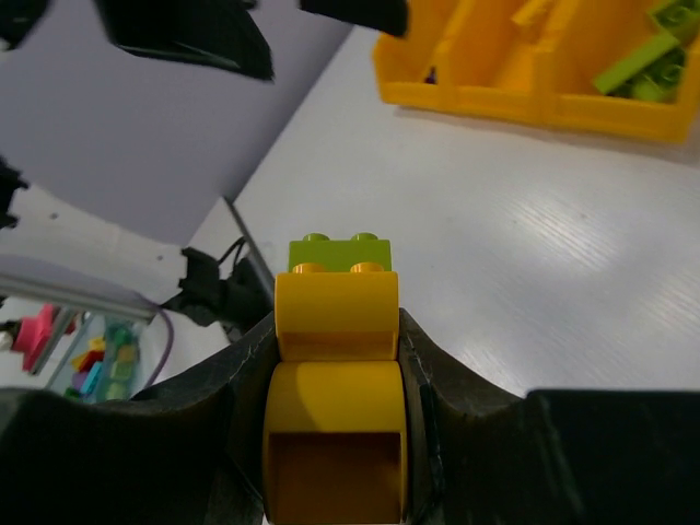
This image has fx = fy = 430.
From the lens, the surface at <226, 44> is about 5.9 in away.
From the lens, the surface at <645, 399> is about 1.3 in away.
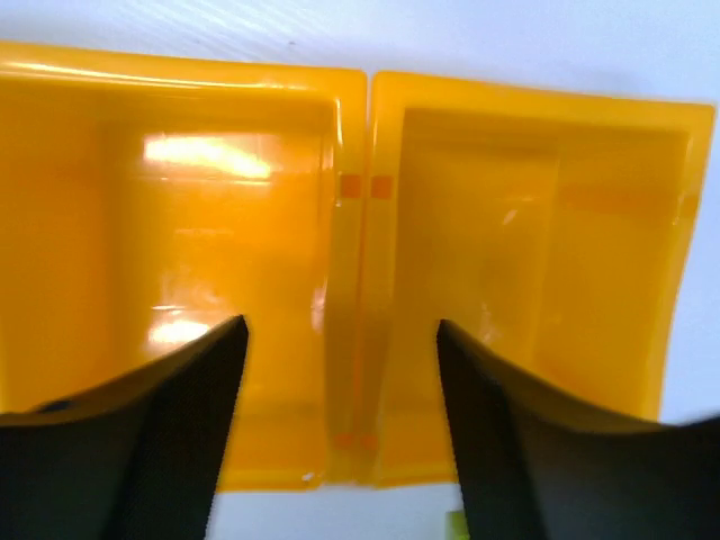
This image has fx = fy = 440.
From the lens, the surface at <467, 272> is about 9.0 in away.
From the lens, the surface at <146, 379> is about 3.6 in away.
